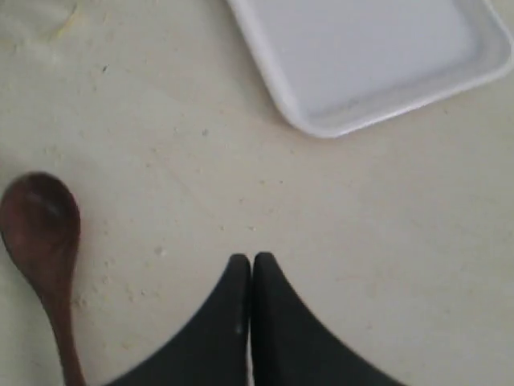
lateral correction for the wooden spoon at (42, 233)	Left
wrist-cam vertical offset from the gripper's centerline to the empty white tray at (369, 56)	Up: 5.2 cm
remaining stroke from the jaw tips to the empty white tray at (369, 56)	20.6 cm
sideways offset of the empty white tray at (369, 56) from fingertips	Right: 8.8 cm
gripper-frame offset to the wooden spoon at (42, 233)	Left: 11.0 cm, down: 3.0 cm, forward: 8.6 cm
